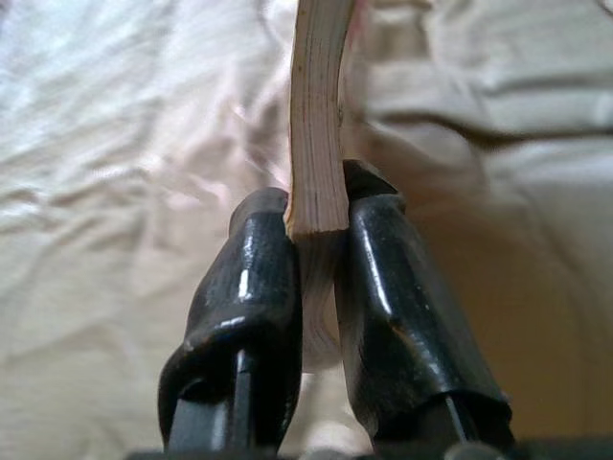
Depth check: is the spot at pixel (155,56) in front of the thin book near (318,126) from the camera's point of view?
no
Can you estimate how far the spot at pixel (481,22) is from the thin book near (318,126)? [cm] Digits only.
29.6
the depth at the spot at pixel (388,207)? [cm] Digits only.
6.8
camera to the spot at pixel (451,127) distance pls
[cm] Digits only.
25.5
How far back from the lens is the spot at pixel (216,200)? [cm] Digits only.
31.2
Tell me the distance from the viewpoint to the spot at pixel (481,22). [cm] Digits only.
29.5
